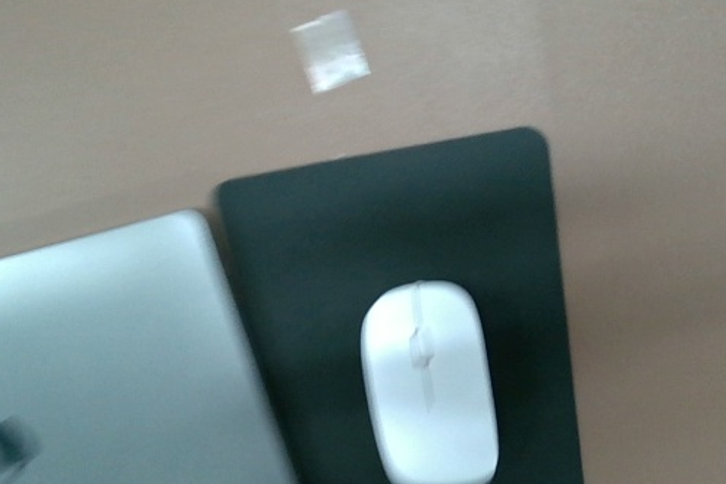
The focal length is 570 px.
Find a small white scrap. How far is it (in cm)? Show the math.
Location: (327, 41)
Edges: (318, 17), (342, 83)
Size in pixels = √((342 − 318)² + (83 − 17)²) = 70 px
Real size ≈ 3.0 cm
Depth = focal length × real size ÷ size in pixels = 570 × 3.0 ÷ 70 = 24.4 cm
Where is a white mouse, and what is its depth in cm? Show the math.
Location: (429, 386)
Edges: (368, 399), (489, 380)
Size in pixels = √((489 − 368)² + (399 − 380)²) = 122 px
Real size ≈ 6.0 cm
Depth = focal length × real size ÷ size in pixels = 570 × 6.0 ÷ 122 = 28.0 cm
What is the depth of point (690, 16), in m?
0.24
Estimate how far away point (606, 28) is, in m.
0.24
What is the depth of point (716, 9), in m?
0.24
